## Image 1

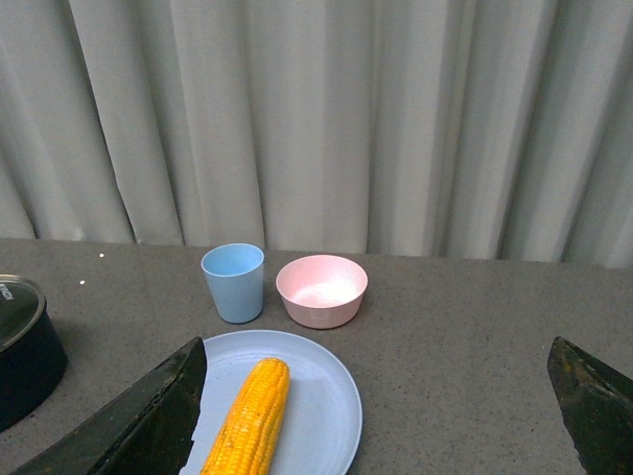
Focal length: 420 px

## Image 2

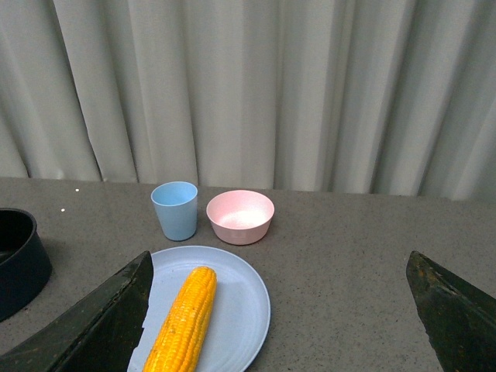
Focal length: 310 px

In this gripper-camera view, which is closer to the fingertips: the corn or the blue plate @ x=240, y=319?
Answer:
the corn
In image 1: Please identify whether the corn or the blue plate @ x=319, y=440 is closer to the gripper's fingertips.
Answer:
the corn
